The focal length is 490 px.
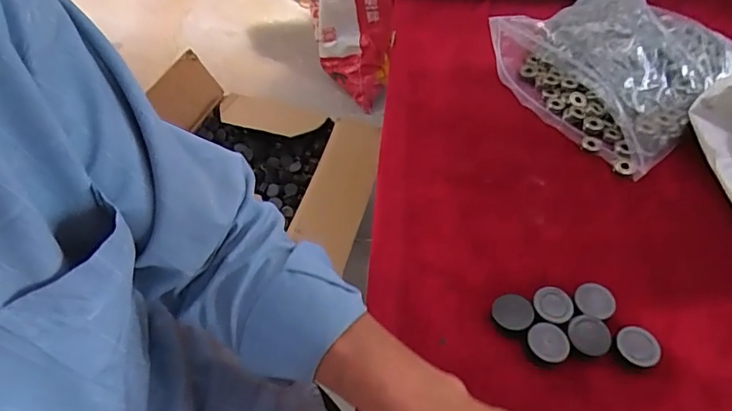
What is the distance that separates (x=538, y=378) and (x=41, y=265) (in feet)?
1.125

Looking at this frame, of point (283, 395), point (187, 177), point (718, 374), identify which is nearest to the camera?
point (187, 177)

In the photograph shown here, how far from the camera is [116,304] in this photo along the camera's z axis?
0.284 meters

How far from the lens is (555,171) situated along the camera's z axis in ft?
1.713

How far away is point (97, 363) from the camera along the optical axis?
0.285m

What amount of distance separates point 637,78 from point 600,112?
0.049 m

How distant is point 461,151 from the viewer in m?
0.523

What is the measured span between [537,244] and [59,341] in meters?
0.377

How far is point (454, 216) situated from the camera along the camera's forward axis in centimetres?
48.4

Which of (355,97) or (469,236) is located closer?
(469,236)

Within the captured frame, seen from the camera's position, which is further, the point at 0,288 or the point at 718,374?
the point at 718,374

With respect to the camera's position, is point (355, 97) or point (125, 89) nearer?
point (125, 89)

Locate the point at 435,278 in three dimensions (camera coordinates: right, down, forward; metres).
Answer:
(0.061, 0.064, 0.430)

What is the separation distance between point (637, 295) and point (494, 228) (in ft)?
0.434

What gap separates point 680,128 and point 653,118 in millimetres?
37

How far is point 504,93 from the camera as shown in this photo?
1.947 ft

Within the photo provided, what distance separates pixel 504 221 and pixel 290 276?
0.229 m

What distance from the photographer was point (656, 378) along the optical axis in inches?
14.96

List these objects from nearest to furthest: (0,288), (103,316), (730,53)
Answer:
(0,288) < (103,316) < (730,53)

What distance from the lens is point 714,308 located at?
0.421 m

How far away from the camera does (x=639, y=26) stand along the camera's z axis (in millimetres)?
554

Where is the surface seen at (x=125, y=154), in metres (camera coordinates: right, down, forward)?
(-0.138, -0.029, 0.282)

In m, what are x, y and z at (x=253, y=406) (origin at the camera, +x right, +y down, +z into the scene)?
(-0.105, 0.188, 0.460)
